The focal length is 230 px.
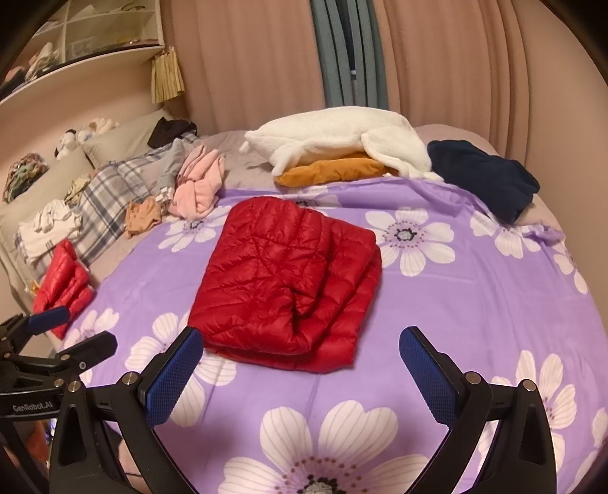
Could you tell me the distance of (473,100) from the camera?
2.448 feet

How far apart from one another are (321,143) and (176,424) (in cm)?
65.0

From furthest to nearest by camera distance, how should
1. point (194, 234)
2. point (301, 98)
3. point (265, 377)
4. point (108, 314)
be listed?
point (301, 98) > point (194, 234) > point (108, 314) > point (265, 377)

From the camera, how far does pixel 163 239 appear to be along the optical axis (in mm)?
596

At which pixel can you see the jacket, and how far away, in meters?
(289, 281), 0.281 meters

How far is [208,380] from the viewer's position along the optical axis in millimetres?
289

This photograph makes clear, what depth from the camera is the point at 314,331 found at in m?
0.262

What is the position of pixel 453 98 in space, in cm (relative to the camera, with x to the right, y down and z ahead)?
(69.5, -79.9, 78.5)

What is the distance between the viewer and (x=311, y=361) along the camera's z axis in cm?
27.4

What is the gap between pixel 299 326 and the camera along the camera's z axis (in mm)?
266

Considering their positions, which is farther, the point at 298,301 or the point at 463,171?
the point at 463,171

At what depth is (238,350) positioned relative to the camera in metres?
0.295

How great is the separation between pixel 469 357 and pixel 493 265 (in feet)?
0.716

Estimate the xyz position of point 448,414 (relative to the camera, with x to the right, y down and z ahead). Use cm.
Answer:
(5.2, 5.5, 6.5)

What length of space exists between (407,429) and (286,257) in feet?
0.858

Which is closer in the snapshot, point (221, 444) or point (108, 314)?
point (221, 444)

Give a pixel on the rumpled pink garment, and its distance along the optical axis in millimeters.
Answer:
(198,186), 647 millimeters

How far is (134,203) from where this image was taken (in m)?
0.732

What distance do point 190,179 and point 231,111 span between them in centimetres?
78.5
